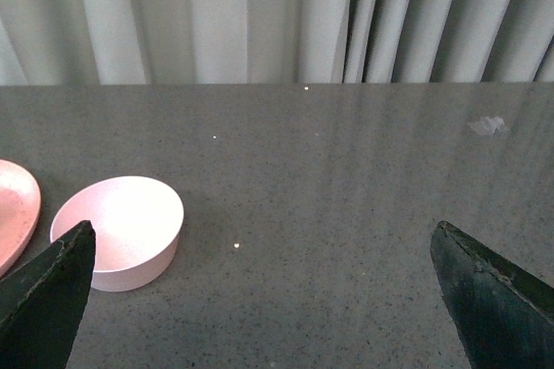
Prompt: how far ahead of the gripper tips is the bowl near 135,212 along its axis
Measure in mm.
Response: 257 mm.

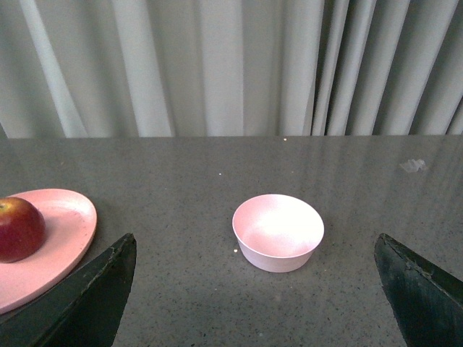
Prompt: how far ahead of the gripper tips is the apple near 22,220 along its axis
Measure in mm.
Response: 216 mm.

